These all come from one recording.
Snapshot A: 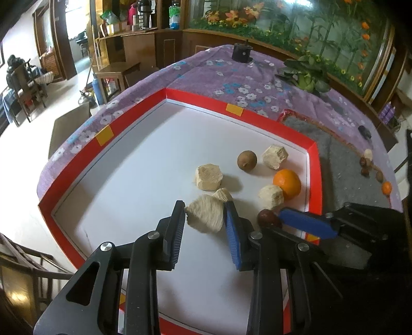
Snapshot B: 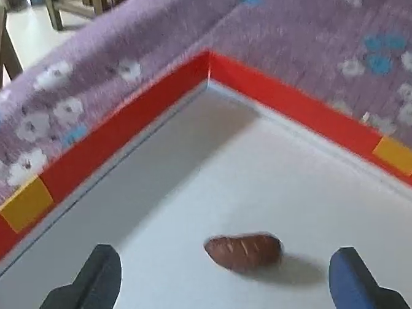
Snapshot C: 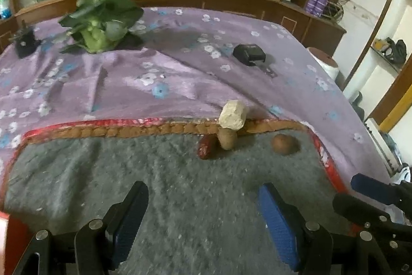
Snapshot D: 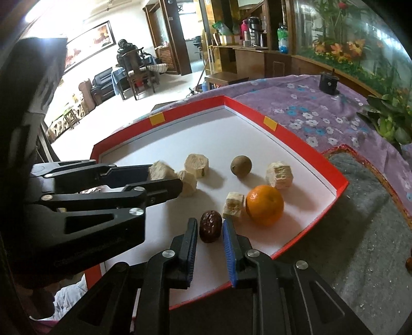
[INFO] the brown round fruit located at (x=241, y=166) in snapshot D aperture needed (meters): 0.022
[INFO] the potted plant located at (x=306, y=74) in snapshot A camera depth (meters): 0.335
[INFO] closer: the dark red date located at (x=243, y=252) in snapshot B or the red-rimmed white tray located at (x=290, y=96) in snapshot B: dark red date
